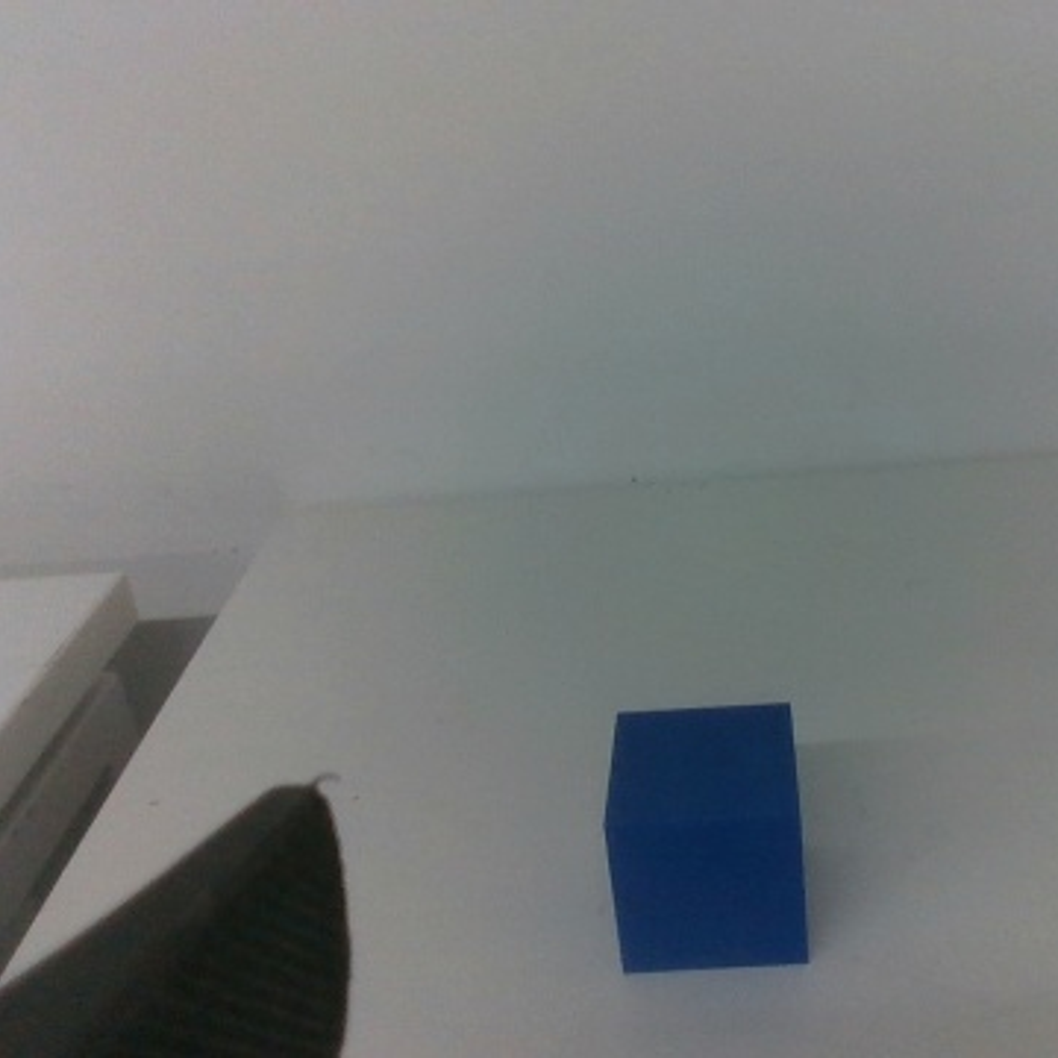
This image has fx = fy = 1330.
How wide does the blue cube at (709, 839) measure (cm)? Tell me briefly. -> The blue cube at (709, 839) is approximately 4.9 cm in width.
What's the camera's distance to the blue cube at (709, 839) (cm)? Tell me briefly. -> Seen from the camera, the blue cube at (709, 839) lies at a depth of 33.7 cm.
